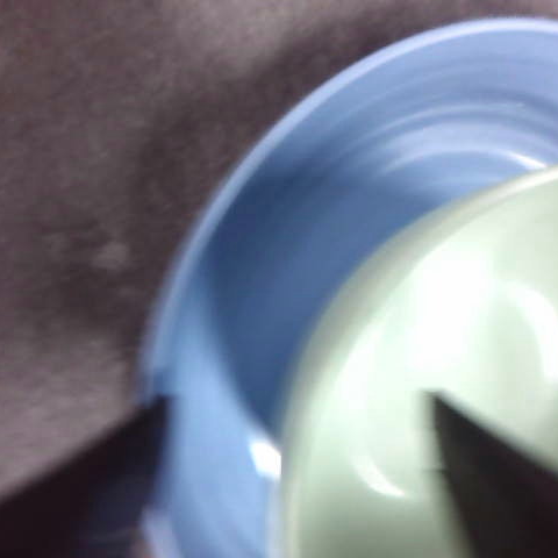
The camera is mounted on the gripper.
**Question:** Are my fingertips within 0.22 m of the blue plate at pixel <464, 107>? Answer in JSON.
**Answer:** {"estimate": true}

